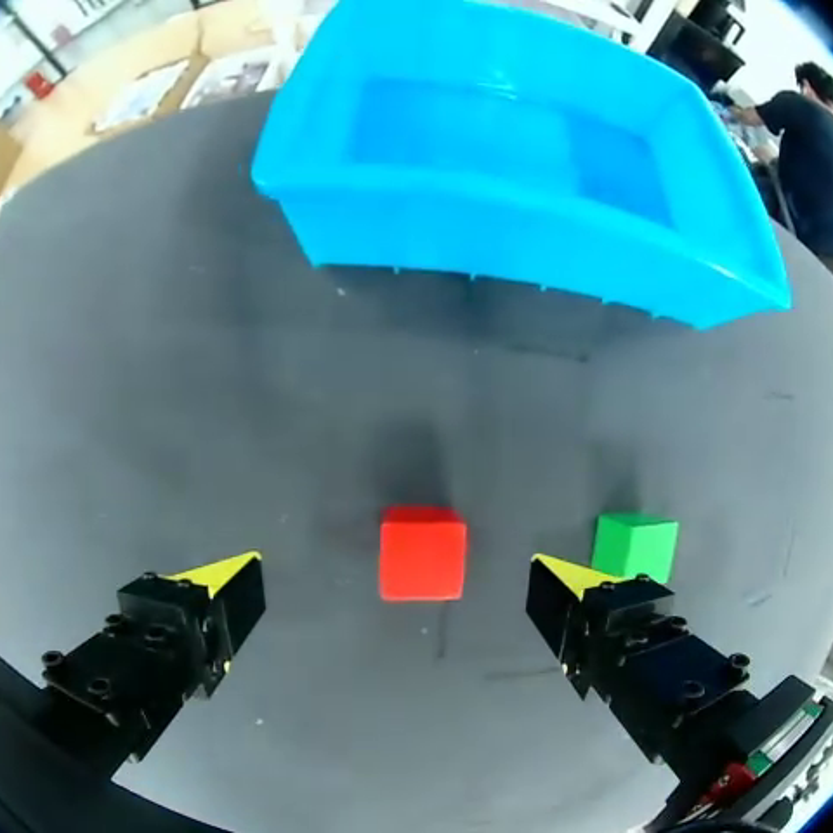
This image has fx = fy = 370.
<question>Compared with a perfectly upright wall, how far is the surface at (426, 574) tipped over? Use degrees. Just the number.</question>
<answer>89</answer>
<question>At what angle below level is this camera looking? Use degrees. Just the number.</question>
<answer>85</answer>
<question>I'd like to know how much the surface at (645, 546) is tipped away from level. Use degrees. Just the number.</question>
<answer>1</answer>
